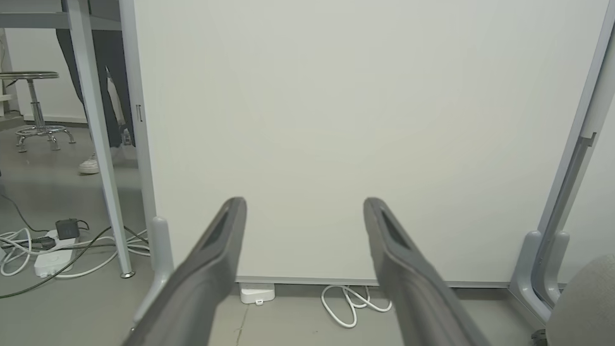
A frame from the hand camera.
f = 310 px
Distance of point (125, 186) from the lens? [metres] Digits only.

1.65

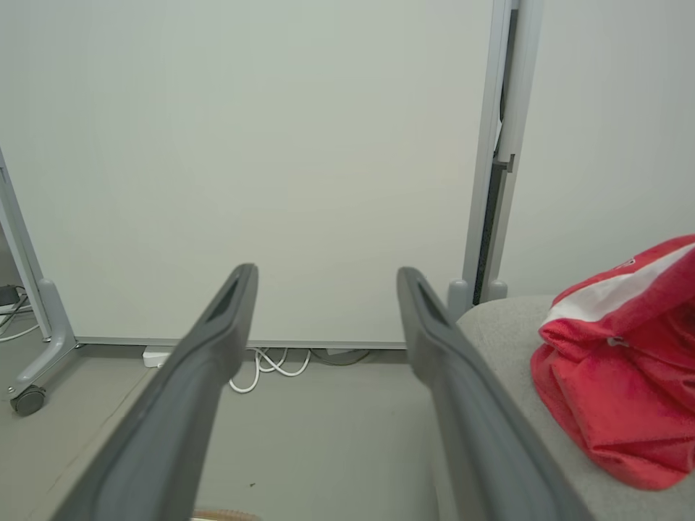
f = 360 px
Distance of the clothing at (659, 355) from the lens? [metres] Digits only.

0.25

